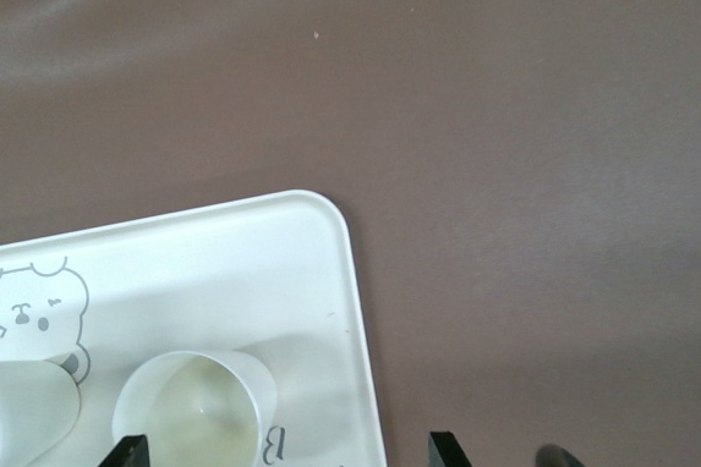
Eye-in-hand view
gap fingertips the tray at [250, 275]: 160 mm
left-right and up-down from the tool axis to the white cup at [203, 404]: left: 63 mm / down: 44 mm
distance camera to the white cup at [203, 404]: 304 mm
